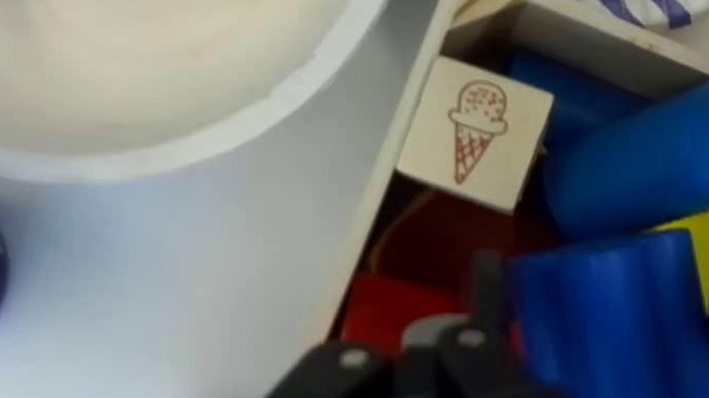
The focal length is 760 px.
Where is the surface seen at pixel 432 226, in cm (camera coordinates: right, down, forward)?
(2.3, 0.8, 22.0)

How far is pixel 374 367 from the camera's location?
0.115m

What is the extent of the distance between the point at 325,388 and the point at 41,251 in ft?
0.564

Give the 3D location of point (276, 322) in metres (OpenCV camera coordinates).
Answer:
(-0.024, 0.040, 0.253)

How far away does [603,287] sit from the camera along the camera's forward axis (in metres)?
0.168

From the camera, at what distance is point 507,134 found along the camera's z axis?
0.617 ft

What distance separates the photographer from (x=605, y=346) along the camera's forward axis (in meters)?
0.168

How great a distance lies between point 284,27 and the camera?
0.229 metres

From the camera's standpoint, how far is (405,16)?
254 millimetres

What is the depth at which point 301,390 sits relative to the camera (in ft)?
0.367

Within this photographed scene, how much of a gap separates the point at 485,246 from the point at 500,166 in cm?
3.5

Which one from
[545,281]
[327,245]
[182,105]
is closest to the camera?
[545,281]

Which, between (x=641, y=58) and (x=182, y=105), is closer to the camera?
(x=641, y=58)

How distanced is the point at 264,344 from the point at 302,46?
9.8 centimetres

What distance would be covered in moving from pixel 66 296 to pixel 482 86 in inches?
5.90

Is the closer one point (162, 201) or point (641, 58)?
point (641, 58)

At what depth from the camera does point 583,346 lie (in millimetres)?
170

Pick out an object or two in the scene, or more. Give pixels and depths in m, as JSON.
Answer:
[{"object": "flowery blue block", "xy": [615, 334], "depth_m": 0.167}, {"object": "white bowl", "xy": [141, 65], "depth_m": 0.238}, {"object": "wooden box", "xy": [604, 38], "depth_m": 0.191}]
